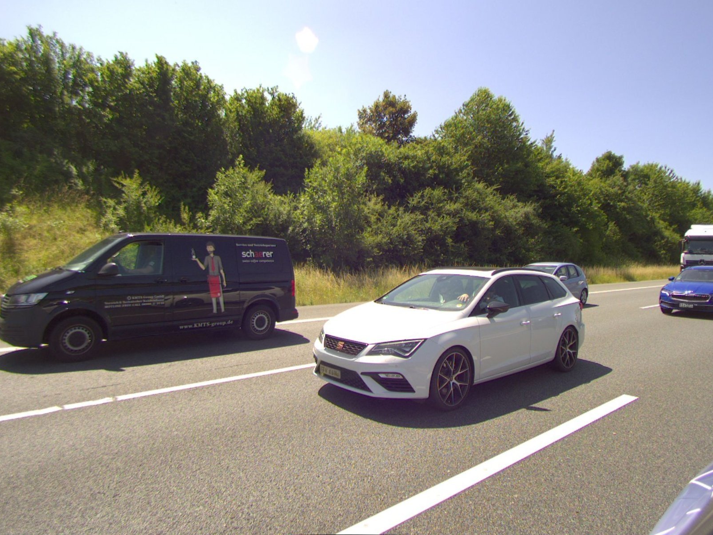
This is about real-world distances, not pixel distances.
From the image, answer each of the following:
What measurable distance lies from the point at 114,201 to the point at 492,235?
21.5m

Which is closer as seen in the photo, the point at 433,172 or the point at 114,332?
the point at 114,332

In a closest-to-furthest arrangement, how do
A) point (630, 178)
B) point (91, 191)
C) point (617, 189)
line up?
point (91, 191) → point (617, 189) → point (630, 178)

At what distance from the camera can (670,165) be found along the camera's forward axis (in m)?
65.8

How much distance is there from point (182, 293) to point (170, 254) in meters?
0.65

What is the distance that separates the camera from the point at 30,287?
20.3ft

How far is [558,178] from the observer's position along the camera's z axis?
124 feet

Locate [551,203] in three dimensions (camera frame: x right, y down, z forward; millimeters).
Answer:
(16213, -5098, 37058)

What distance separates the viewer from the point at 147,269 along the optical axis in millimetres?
7150

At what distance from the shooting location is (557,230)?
1395 inches

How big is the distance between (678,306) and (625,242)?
39679 millimetres

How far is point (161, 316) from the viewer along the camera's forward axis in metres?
7.11

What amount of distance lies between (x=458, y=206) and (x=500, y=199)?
6488 mm

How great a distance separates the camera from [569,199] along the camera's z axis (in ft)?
122

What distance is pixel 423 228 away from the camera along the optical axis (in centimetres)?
2605

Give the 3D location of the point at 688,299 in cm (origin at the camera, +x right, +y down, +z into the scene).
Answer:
(955, 89, 1290)

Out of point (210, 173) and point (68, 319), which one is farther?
point (210, 173)

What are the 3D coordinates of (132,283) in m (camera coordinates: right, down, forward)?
(-3.51, 0.24, 6.88)

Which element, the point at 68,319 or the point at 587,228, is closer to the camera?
the point at 68,319

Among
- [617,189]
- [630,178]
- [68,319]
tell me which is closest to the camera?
[68,319]

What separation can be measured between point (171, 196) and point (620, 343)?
19539 mm

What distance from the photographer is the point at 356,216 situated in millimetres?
20700

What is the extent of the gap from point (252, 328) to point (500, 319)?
15.8 ft
